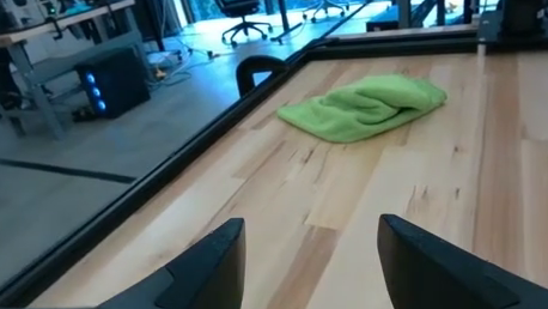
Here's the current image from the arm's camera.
Is the gripper going to be short of the green cloth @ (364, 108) even after moving 20 cm in the direction it points? (yes/no)
Yes.
Is the green cloth to your left, gripper-wise? (yes/no)
No.
